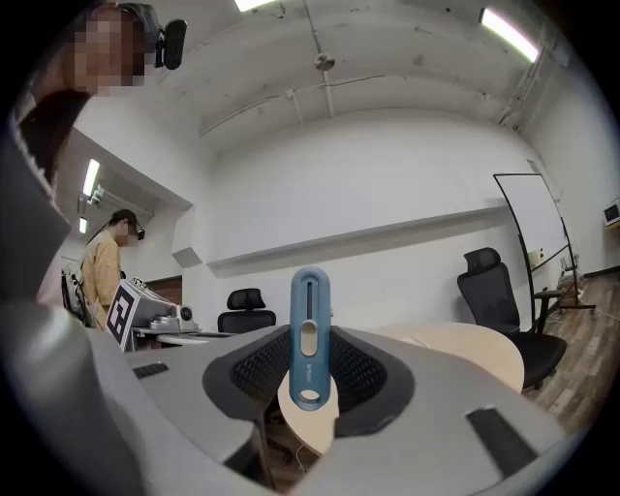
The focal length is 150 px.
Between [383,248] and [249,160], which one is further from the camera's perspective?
[249,160]

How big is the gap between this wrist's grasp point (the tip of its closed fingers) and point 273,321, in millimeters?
1083

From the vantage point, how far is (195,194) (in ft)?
4.369

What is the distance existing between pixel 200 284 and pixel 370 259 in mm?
1585

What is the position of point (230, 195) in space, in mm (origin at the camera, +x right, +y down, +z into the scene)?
(-872, -585, 1412)

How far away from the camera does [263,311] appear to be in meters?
1.087

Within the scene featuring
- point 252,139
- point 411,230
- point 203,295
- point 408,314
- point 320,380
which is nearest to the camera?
point 320,380

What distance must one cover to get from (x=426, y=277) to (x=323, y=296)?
1253mm

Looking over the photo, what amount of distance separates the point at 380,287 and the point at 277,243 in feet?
2.833

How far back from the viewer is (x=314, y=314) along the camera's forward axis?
10.2 cm

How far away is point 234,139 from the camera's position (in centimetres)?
155.3

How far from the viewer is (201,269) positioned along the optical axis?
124.8 centimetres

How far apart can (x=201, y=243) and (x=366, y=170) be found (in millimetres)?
1694

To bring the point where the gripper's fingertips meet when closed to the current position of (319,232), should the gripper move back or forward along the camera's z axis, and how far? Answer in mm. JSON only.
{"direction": "forward", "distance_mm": 972}

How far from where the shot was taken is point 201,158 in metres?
1.410

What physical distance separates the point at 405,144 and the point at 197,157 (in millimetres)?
2351

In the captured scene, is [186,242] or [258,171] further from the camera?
[258,171]

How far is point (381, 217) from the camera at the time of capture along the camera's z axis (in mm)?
1000

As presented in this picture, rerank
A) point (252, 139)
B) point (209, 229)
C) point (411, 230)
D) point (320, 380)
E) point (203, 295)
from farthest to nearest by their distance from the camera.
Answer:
1. point (252, 139)
2. point (209, 229)
3. point (203, 295)
4. point (411, 230)
5. point (320, 380)

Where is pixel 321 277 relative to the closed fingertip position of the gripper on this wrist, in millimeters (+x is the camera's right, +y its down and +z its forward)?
(15, -32, 0)

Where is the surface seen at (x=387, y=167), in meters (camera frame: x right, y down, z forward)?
(0.667, -0.717, 1.091)

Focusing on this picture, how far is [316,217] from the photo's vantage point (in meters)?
1.113

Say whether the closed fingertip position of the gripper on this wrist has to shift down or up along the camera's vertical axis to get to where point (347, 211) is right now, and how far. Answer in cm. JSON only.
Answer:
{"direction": "up", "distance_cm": 33.8}

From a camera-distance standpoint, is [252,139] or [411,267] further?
[252,139]

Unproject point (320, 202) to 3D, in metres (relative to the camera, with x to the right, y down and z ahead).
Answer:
(0.077, -0.371, 1.139)

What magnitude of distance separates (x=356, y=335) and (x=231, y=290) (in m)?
1.503

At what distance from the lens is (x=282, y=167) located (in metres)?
1.333
